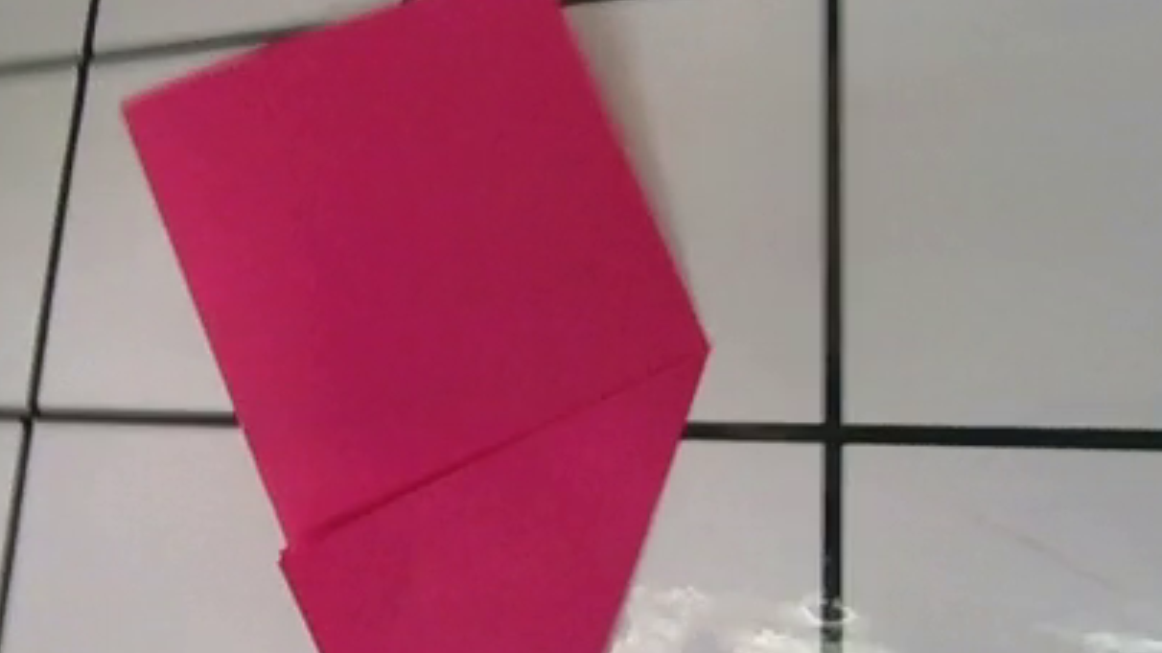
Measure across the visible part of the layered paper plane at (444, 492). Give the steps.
True size ~ 8.8 cm
Edge pixels: (282, 549), (689, 408)
Size in the image = sqrt((689 - 282)**2 + (549 - 408)**2) = 431 px
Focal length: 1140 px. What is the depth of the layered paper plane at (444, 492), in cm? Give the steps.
Distance from the camera = focal length * true size / size in the image = 1140 * 8.8 / 431 = 23.3 cm
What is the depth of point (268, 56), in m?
0.240
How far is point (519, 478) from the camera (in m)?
0.233
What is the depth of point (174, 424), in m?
0.278
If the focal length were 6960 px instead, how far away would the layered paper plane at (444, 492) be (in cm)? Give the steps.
Distance from the camera = focal length * true size / size in the image = 6960 * 8.8 / 431 = 142.1 cm
